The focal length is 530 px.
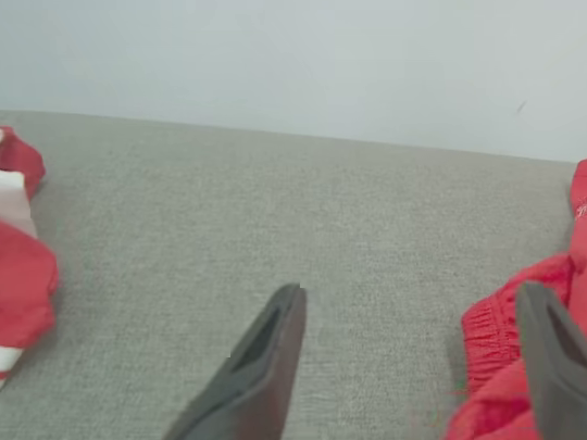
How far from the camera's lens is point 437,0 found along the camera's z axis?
55.5cm

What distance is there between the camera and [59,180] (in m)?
0.34

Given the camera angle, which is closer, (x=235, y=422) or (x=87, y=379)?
(x=235, y=422)

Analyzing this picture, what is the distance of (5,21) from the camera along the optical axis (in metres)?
0.59

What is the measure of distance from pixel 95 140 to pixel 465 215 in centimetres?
26.1

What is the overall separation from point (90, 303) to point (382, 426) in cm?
13.8

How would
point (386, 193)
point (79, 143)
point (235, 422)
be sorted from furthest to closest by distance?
point (79, 143), point (386, 193), point (235, 422)

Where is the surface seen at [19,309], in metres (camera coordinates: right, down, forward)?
(-0.098, 0.033, 0.211)

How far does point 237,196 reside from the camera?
0.33m

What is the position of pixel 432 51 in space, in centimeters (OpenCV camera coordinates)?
(15.1, -18.3, 57.7)

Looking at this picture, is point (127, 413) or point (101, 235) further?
point (101, 235)

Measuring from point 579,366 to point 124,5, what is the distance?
58.8cm

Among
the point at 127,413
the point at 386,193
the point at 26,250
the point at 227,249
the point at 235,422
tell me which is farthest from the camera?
the point at 386,193

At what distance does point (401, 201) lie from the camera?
13.20 inches

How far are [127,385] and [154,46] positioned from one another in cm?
45.7

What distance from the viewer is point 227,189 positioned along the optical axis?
1.118 ft

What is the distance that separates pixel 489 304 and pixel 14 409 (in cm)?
18.2

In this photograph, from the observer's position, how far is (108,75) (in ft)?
2.00

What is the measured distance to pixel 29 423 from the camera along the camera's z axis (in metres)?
0.20

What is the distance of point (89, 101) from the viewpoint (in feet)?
2.04

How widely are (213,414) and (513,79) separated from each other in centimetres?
60.2

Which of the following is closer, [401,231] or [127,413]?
[127,413]

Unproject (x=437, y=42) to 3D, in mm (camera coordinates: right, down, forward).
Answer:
(156, -191, 573)
